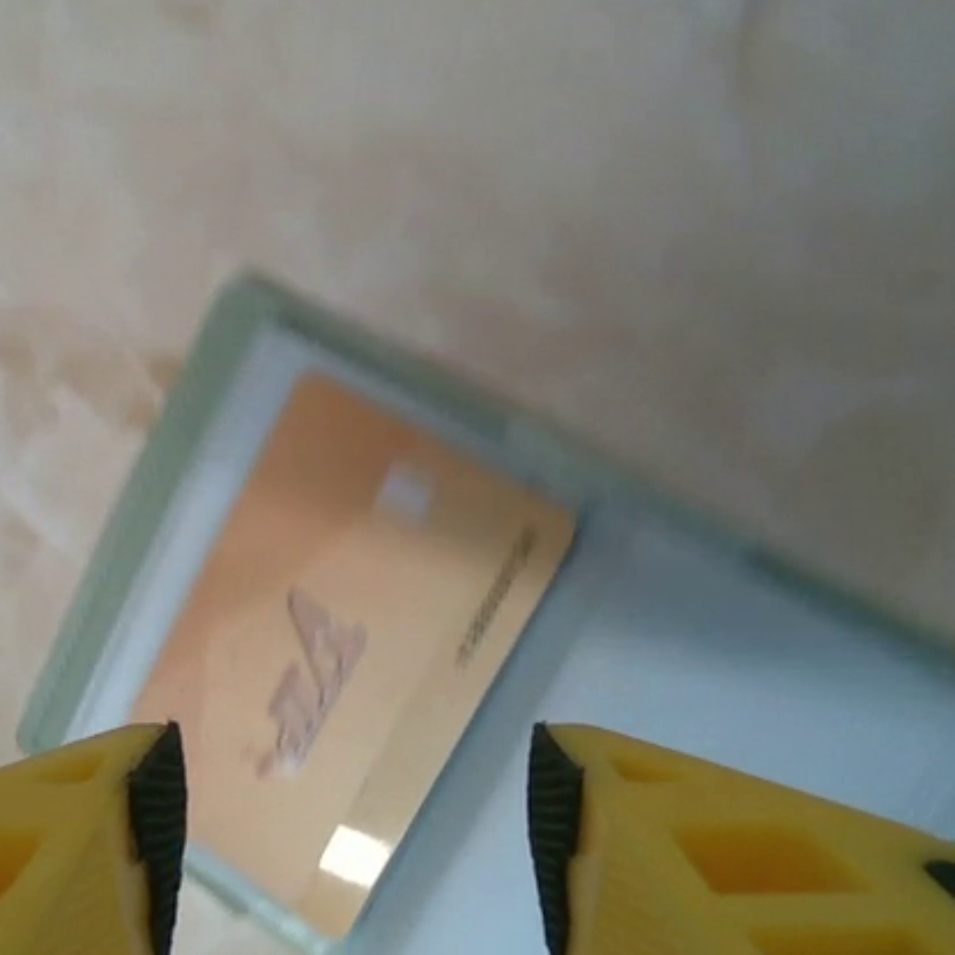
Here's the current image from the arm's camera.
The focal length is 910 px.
Operator: how much do we shift the wrist sideways to center the fingers on the gold-orange credit card @ (x=380, y=567)
Robot: 0.2 in right.
Operator: what's the forward distance to the gold-orange credit card @ (x=380, y=567) from the fingertips along the gripper's axis
Robot: 2.4 in.
